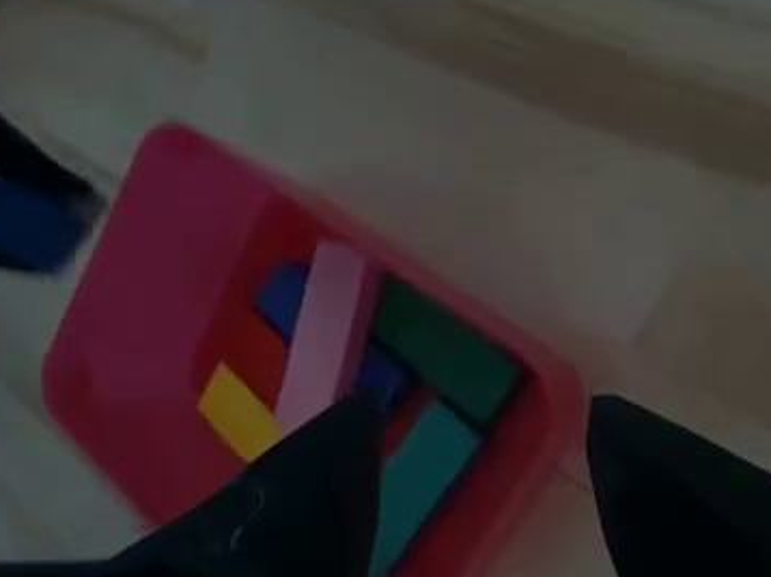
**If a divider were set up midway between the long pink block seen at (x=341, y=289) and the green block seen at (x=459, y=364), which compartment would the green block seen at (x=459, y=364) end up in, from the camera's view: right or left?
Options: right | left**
right

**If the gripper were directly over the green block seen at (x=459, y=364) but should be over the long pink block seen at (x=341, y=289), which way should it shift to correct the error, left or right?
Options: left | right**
left

